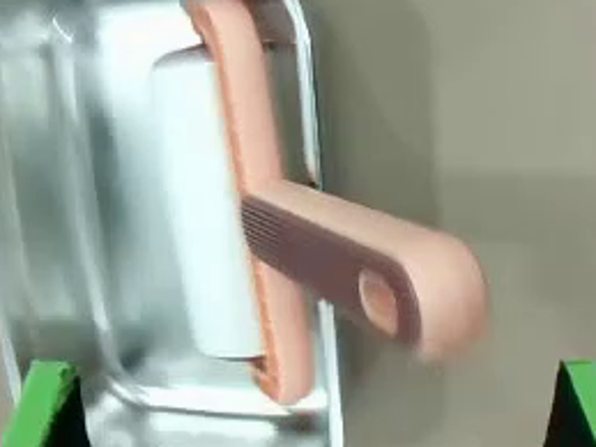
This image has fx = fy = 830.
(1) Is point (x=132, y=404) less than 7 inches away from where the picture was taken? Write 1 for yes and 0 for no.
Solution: 0
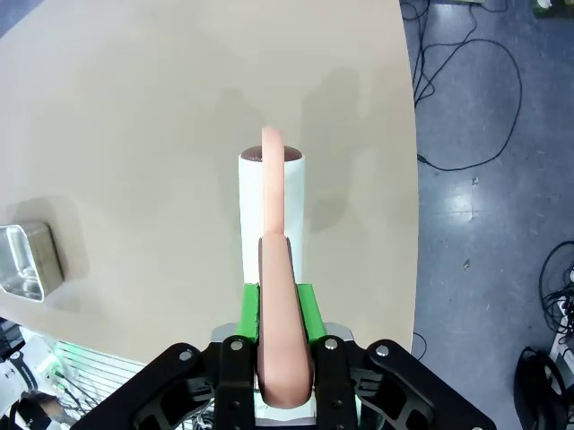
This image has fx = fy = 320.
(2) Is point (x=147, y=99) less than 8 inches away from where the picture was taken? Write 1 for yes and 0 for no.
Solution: 0
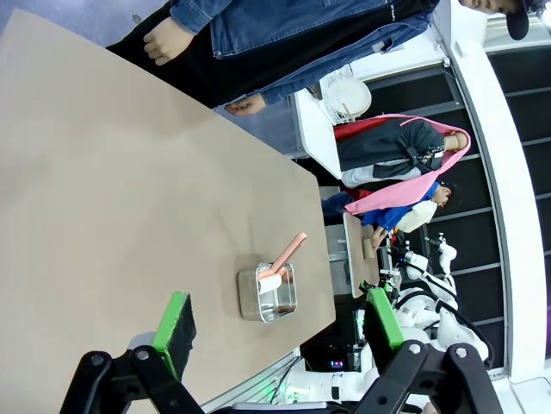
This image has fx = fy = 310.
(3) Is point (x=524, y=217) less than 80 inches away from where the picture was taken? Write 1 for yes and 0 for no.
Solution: 0
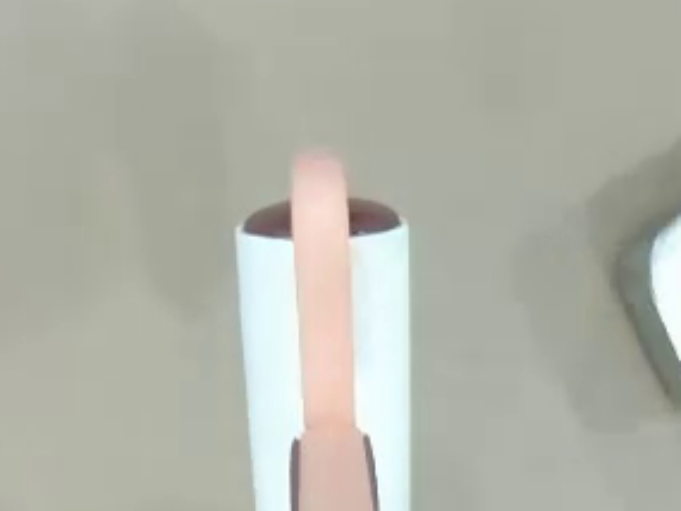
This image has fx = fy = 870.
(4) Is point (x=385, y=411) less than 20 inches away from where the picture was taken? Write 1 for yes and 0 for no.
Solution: 1
